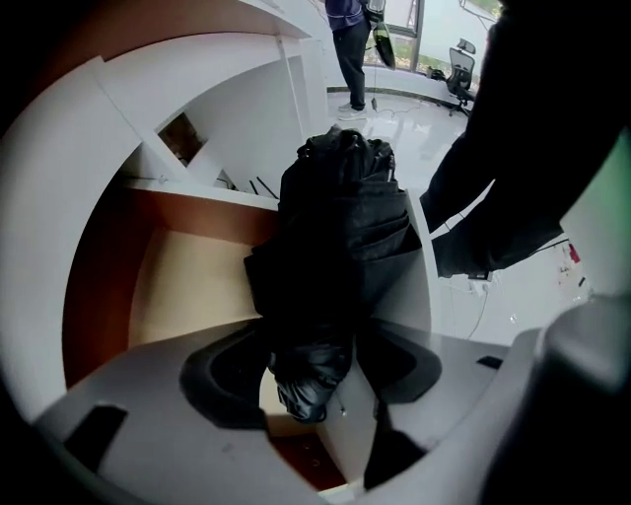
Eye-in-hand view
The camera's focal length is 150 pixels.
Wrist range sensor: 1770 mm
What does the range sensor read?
1770 mm
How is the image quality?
It is a wide fisheye view with dark corners, a bright background and little detail in the black areas.
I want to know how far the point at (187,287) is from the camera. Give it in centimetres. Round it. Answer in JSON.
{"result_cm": 15}
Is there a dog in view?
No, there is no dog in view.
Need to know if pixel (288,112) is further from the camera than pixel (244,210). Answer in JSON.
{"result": true}
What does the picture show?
A gripper is at a black, folded fabric-like item over an open white cabinet or drawer with brown panels, with people standing nearby in a bright room.
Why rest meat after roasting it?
Resting lets the juices settle so that less runs out when the meat is cut.
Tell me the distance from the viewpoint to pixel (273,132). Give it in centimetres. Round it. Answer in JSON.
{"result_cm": 50}
